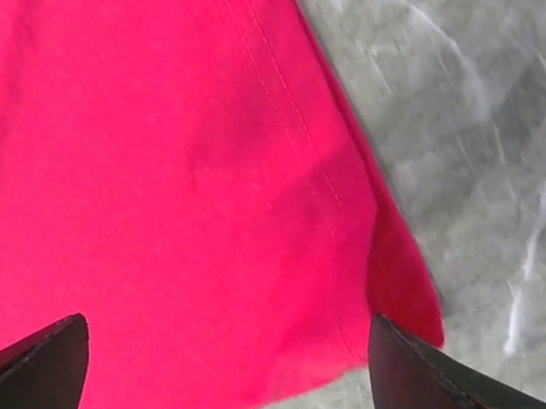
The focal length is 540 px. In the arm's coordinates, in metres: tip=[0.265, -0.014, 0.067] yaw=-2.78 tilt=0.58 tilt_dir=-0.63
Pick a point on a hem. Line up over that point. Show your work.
Hem: pixel (322, 167)
Where the gripper would land: (284, 257)
Error right in the image ~ 0.012 m
Error up in the image ~ 0.035 m
Image right, in the arm's axes = (cos(yaw), sin(yaw)) = (cos(-2.78), sin(-2.78)) = (-0.935, -0.354)
Image up, in the arm's axes = (-sin(yaw), cos(yaw)) = (0.354, -0.935)
Move = error right * image right + error up * image up = 0.012 * (-0.935, -0.354) + 0.035 * (0.354, -0.935) = (0.001, -0.037) m
Goal = tip + move = (0.265, -0.014) + (0.001, -0.037) = (0.266, -0.051) m
Length of the move = sqrt(0.001**2 + (-0.037)**2) = 0.037 m
Lined up to begin with (within 0.02 m)? 0.037 >= 0.02, so no
